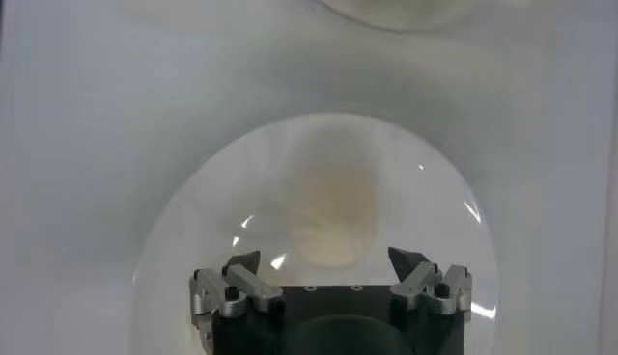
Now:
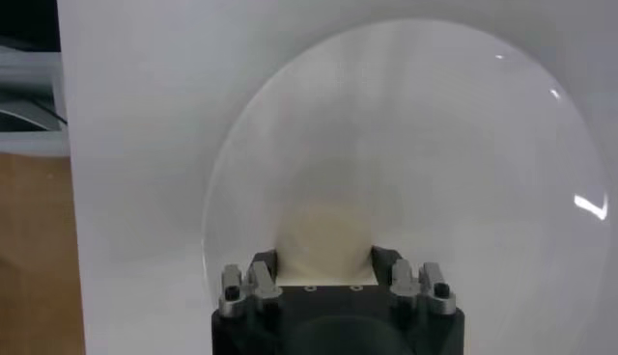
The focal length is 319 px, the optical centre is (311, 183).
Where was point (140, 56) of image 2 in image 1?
[86, 110]
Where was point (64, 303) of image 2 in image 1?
out of view
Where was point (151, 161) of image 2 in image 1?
[84, 215]
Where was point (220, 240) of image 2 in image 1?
[149, 302]
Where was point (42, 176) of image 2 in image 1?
out of view
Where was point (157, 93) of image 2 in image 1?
[100, 147]
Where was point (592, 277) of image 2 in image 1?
[482, 342]
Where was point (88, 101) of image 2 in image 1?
[20, 148]
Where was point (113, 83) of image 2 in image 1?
[52, 133]
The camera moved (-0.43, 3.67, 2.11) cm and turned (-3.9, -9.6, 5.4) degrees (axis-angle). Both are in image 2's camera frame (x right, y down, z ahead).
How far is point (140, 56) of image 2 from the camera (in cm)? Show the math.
Same point in image 1: (86, 110)
Lens distortion: small
Without the rotation = (86, 110) rotated by (3.9, 9.6, -5.4) degrees = (149, 113)
Parallax in y = 113 − 56 = 57 px
Pixels from centre = 113 − 183 = -70 px
Depth = (focal length × move down − pixels from centre × move ahead) / parallax = (319 × 3.67 − (-70) × 2.11) / 57 = (1170.73 − (-147.7)) / 57 = 1318.43 / 57 = 23.1 cm
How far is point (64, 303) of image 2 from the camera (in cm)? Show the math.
Same point in image 1: out of view, so can't triangulate
Depth by eye ≈ 96.2 cm
